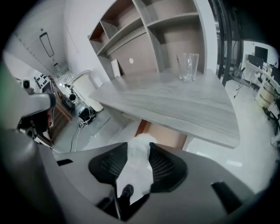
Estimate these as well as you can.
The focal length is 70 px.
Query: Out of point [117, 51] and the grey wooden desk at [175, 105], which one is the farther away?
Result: Point [117, 51].
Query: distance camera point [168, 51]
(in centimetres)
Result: Around 32.6cm.
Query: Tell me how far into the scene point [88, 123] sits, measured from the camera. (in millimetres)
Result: Around 1029mm.
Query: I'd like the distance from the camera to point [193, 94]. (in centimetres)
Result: Around 16.3cm.
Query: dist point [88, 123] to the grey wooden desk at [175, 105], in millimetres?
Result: Around 1376mm.
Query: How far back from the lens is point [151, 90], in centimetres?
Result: Around 24.7cm.
